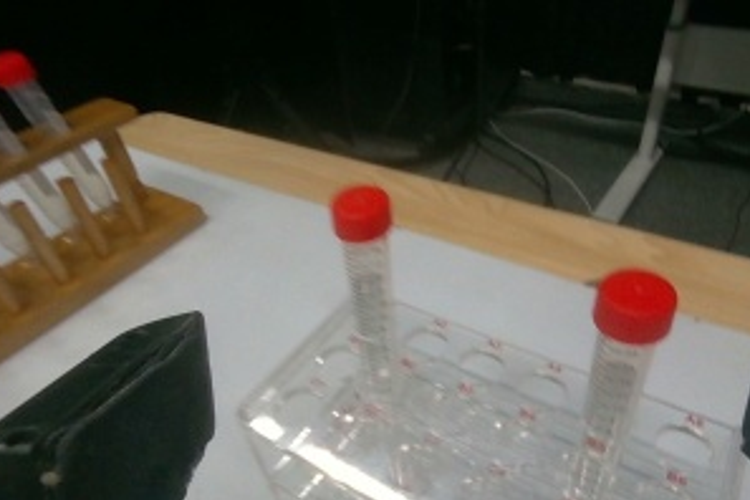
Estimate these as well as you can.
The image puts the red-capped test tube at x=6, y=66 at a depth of 31 cm.
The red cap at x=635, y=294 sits 14 cm from the camera.
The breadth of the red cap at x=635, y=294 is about 2 cm.
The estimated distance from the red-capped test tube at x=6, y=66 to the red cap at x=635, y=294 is 36 cm.
